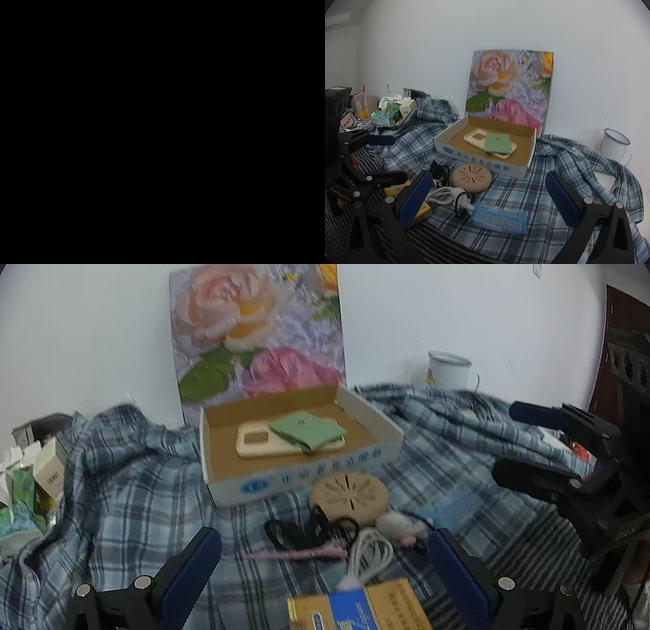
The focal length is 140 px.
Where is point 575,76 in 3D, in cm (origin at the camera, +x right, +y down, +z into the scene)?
(29.4, -18.5, 35.2)

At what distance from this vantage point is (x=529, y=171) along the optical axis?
0.29 metres

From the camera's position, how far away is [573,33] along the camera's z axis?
0.29 m

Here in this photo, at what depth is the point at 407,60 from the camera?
66.3 centimetres

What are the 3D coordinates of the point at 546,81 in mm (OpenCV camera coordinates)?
(179, -157, 363)

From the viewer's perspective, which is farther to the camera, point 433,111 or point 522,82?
point 433,111

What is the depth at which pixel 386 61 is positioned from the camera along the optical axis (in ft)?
2.57

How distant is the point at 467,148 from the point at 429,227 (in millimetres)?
236

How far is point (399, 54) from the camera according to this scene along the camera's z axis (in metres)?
0.68

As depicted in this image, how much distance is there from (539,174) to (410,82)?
84.5cm

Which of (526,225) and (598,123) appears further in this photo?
(598,123)

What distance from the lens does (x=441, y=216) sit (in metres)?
0.18

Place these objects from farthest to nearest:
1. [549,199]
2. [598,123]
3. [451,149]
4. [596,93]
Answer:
[598,123] → [596,93] → [451,149] → [549,199]

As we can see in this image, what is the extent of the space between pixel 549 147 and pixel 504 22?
1.527 ft

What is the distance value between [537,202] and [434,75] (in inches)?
26.55

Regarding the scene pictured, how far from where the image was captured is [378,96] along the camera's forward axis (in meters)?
1.02

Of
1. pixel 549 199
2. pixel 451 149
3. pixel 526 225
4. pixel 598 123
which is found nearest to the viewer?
pixel 526 225

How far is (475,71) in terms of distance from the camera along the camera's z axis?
1.552 feet

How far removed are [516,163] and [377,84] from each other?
4.789 ft

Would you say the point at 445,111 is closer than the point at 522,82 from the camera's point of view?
No

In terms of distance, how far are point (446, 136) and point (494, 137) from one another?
5.32 inches

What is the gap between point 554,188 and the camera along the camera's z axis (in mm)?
89

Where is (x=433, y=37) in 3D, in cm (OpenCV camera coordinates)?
(-28.0, -48.6, 52.5)
